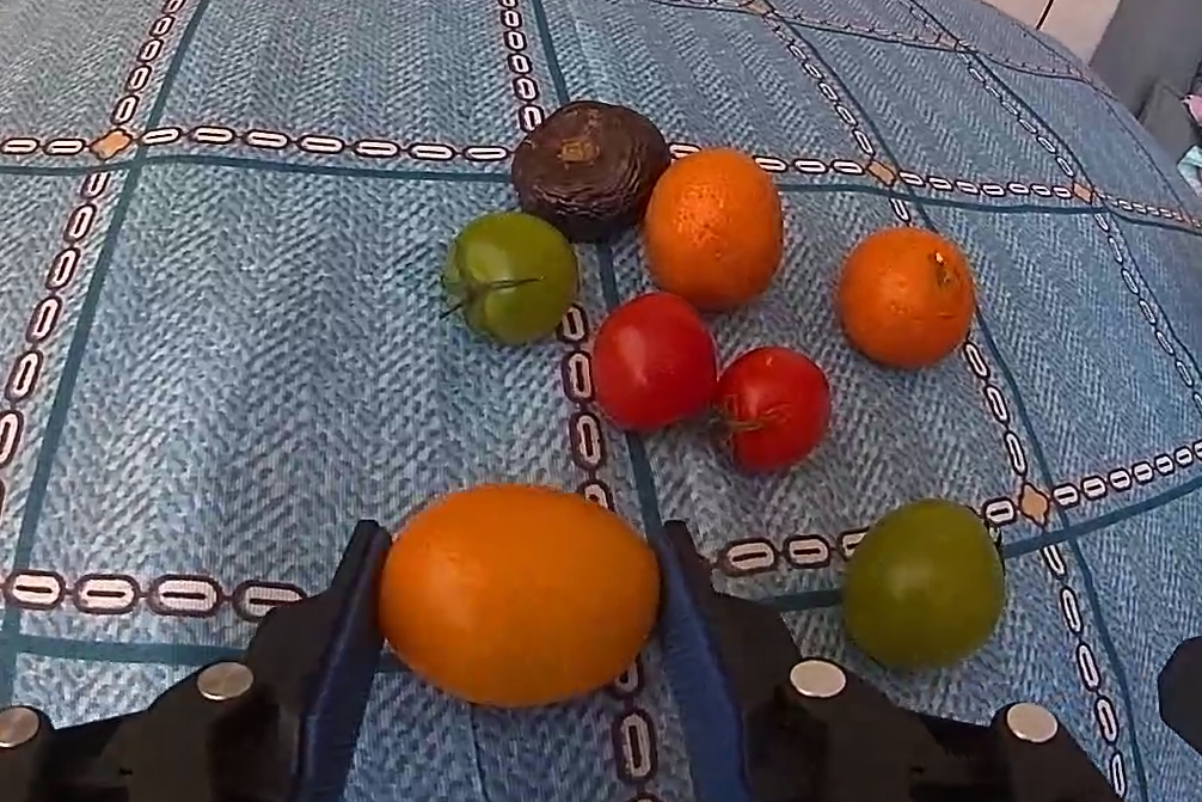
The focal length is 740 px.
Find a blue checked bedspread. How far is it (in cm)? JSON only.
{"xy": [29, 348], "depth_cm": 14.2}
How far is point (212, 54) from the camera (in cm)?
21.5
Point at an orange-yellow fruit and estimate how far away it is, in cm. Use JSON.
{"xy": [513, 597], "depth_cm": 10.0}
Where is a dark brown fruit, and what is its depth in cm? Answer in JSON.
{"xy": [586, 170], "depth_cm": 18.2}
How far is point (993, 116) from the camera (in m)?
0.285
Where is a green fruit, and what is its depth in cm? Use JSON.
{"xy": [925, 591], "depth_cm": 11.7}
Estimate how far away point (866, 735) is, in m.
0.066
